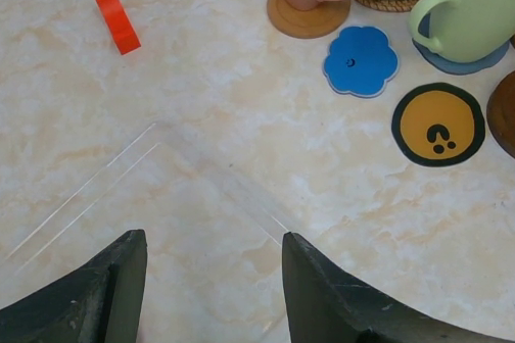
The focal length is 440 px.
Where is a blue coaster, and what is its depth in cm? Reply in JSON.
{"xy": [361, 63], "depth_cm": 45.1}
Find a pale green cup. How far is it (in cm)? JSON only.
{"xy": [502, 3], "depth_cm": 34.6}
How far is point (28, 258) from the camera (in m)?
0.428
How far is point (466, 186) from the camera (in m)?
0.392
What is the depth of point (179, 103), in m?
0.468
